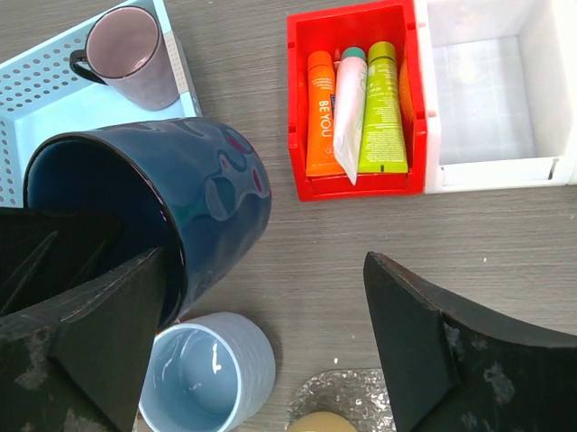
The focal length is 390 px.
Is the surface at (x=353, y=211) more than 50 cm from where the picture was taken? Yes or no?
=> No
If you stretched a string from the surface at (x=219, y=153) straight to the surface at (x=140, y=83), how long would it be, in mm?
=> Approximately 301 mm.
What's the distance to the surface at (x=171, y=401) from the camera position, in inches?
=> Maybe 13.3 in.
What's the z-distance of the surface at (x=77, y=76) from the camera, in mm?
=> About 498 mm from the camera.
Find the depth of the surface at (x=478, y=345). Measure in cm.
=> 7.0 cm.
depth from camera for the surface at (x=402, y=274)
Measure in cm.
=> Roughly 11.8 cm from the viewpoint.
